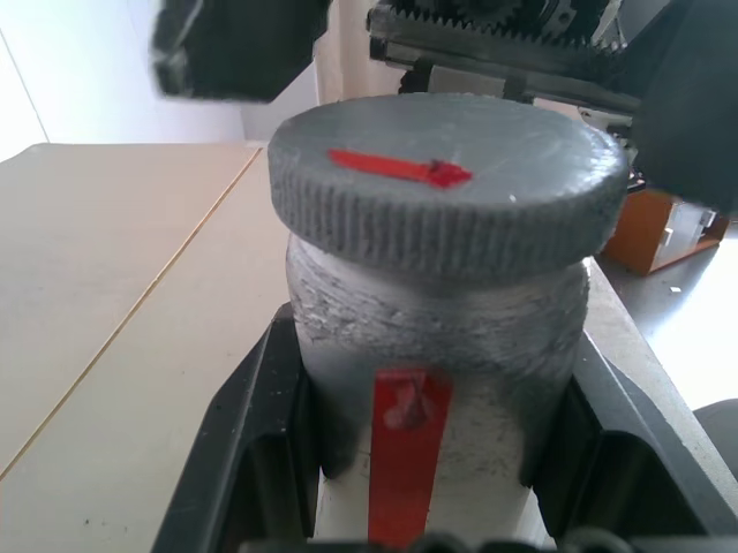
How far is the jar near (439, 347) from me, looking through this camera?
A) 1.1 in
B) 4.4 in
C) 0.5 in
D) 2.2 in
D
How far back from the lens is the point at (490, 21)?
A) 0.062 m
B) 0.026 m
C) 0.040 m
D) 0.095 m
D
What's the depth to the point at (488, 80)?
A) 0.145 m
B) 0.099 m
B
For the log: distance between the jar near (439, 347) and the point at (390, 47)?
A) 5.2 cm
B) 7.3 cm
B
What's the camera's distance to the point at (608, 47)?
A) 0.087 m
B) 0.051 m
A
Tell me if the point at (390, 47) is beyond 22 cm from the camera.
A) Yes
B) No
B
